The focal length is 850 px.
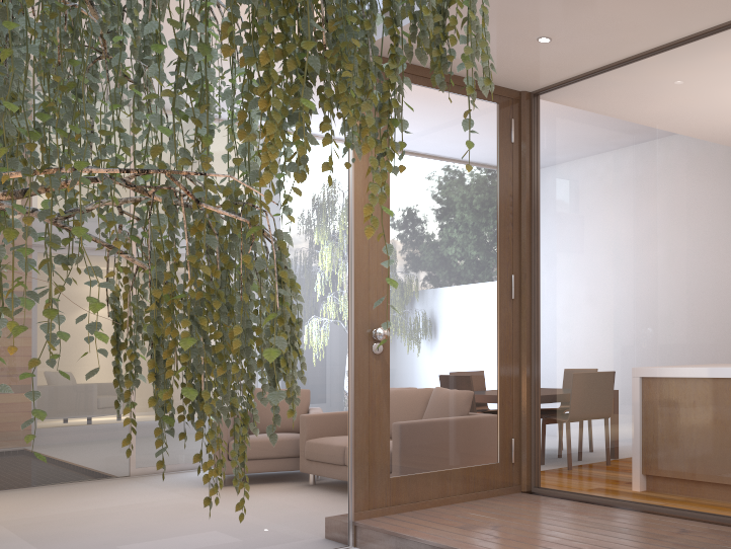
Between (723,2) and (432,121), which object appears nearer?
(723,2)

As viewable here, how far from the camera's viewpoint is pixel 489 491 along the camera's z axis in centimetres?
502

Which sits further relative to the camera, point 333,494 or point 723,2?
point 333,494

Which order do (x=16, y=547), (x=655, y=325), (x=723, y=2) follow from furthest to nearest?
(x=655, y=325), (x=16, y=547), (x=723, y=2)

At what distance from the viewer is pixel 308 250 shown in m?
4.65

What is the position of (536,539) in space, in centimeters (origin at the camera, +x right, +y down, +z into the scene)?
(75, 120, 380)

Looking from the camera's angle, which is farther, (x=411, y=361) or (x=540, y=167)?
(x=540, y=167)

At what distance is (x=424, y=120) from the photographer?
5.03 metres

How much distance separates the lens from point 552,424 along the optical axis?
16.4 feet

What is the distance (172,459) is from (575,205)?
2.42 m

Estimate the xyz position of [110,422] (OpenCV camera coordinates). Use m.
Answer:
(-1.02, 0.65, 4.20)

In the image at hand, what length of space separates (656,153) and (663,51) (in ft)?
1.75

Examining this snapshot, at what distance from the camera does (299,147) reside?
1568mm

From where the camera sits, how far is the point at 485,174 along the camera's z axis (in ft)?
17.0

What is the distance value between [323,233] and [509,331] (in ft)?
4.13

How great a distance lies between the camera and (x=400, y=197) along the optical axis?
16.1 feet

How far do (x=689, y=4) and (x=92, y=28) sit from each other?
312cm

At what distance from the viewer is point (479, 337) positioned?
5084 millimetres

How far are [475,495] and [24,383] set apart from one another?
2260 mm

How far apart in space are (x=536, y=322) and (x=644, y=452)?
119cm

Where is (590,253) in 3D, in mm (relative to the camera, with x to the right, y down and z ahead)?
(1223, -135, 4774)

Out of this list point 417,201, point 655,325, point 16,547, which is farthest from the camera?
point 417,201

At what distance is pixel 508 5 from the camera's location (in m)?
4.06
